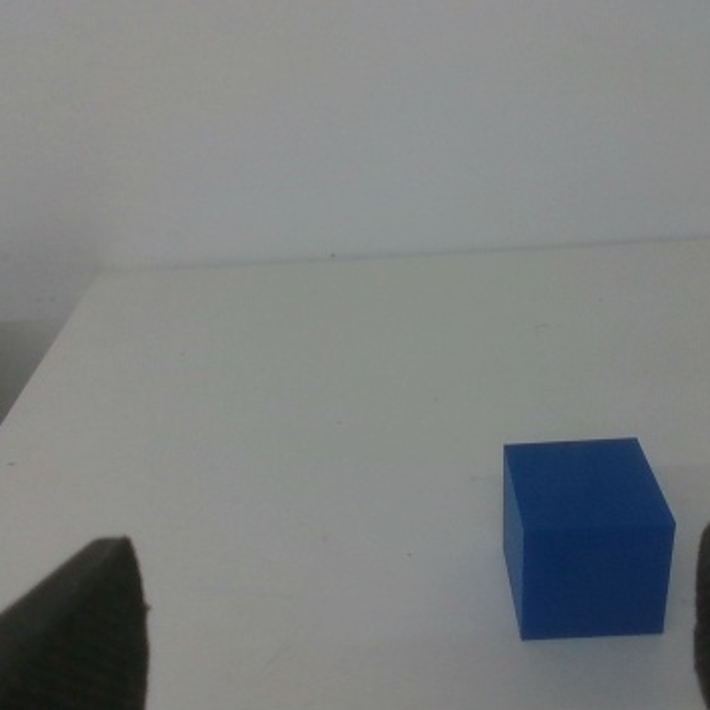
Operator: To tap the blue cube @ (588, 522) on the edge nearest to the gripper, which edge should the gripper aim for, right or left as seen by the camera?
Options: left | right
Robot: left
Operator: For someone standing in front of the camera and facing it, is the blue cube @ (588, 522) to their left or right?
Options: left | right
Robot: left
